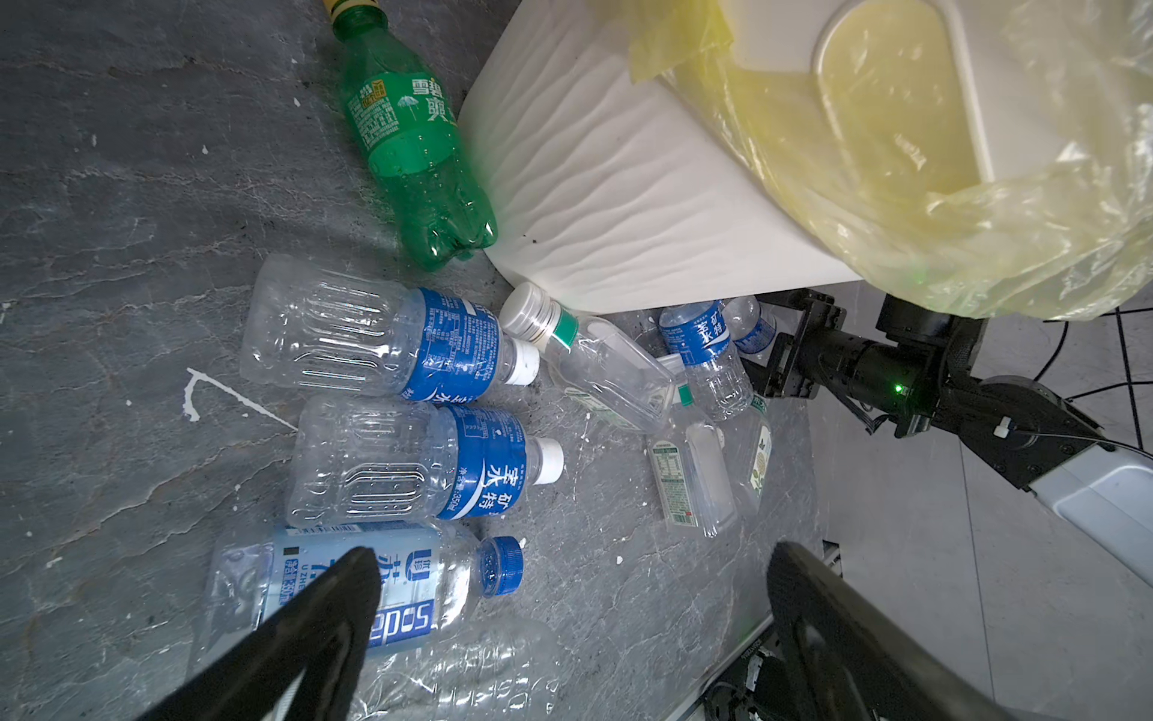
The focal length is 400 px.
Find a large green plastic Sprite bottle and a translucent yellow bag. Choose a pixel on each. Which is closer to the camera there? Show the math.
Large green plastic Sprite bottle: pixel (394, 98), depth ≈ 22.7 cm
Translucent yellow bag: pixel (854, 146), depth ≈ 12.6 cm
Compare the depths: 12.6 < 22.7
Closer: translucent yellow bag
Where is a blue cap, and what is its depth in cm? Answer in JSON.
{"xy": [498, 554], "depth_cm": 26.0}
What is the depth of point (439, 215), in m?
0.241
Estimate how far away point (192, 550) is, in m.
0.201
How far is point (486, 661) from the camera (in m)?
0.287
